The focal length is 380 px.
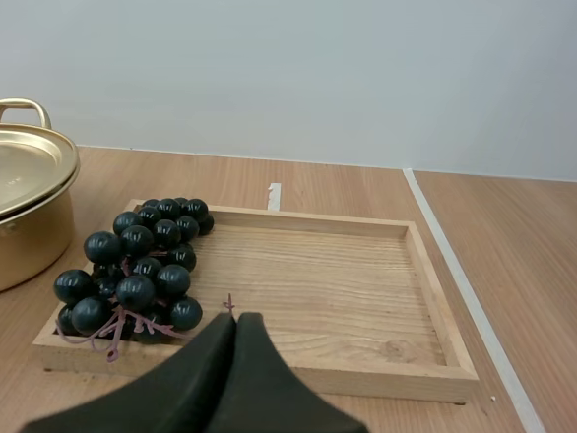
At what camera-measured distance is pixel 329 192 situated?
16.89 inches

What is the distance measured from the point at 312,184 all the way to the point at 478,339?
0.236 m

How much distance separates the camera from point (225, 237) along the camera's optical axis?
334 millimetres

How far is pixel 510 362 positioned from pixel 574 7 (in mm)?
358

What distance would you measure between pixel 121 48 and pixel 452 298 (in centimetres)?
41.5

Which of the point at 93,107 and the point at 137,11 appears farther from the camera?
the point at 93,107

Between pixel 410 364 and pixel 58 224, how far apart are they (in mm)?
271

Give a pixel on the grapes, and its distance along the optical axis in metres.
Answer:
(142,267), 0.235 metres

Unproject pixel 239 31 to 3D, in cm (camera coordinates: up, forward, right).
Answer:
(19.4, 40.3, -5.1)

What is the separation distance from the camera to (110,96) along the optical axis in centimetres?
44.4

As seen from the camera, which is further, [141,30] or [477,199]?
[477,199]

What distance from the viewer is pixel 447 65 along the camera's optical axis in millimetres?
418

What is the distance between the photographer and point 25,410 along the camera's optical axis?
0.678 feet

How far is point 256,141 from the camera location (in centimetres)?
47.3

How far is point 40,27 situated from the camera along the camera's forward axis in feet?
1.320

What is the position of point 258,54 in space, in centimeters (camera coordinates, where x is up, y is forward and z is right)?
(17.5, 41.6, -3.3)

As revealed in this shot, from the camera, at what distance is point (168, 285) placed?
223 mm

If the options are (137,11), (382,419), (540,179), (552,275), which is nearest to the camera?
(382,419)
